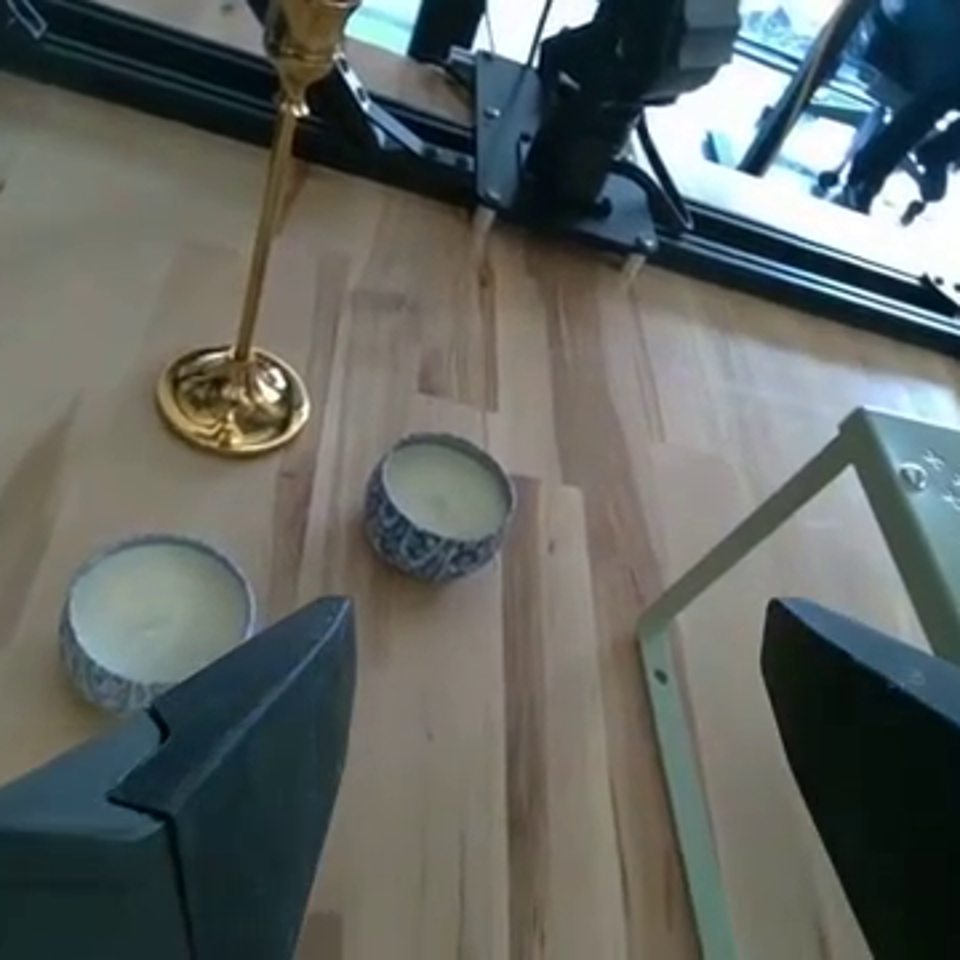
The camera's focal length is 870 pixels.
the tall shiny gold candlestick holder located at (230, 390)–the round patterned cup located at (438, 492) distance: 104 mm
the low round cup located at (433, 556) distance from viewpoint: 348 mm
the low round cup located at (433, 556) breadth: 59 mm
